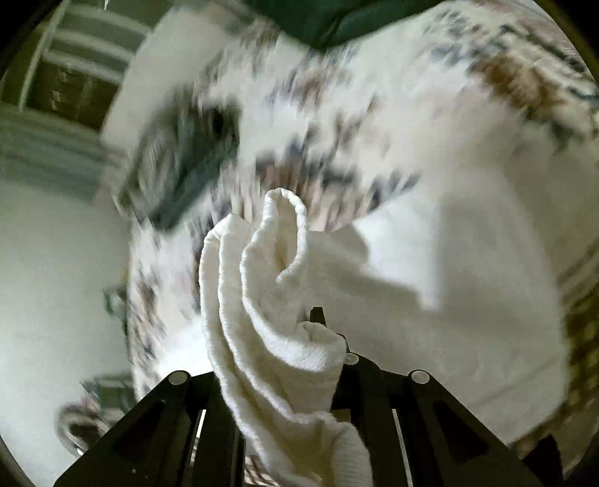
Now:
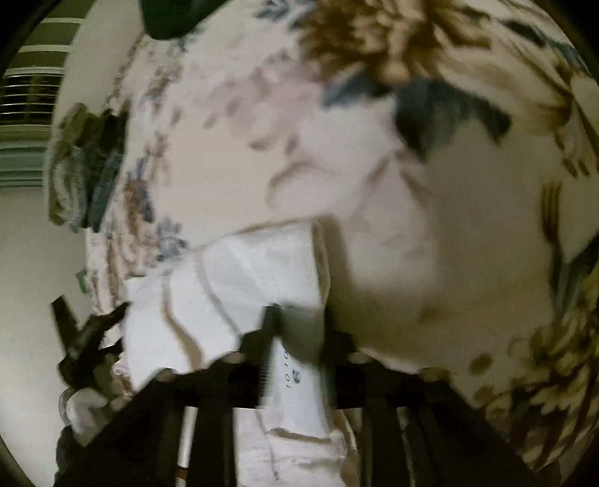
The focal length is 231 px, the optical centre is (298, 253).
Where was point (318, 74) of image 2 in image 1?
[509, 103]
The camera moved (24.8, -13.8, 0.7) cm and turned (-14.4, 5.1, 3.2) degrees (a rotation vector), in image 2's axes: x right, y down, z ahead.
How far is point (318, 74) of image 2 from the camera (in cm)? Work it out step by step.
Match in image 1: (509, 103)
Lens distortion: too large to triangulate
Estimated depth ≈ 11.6 cm
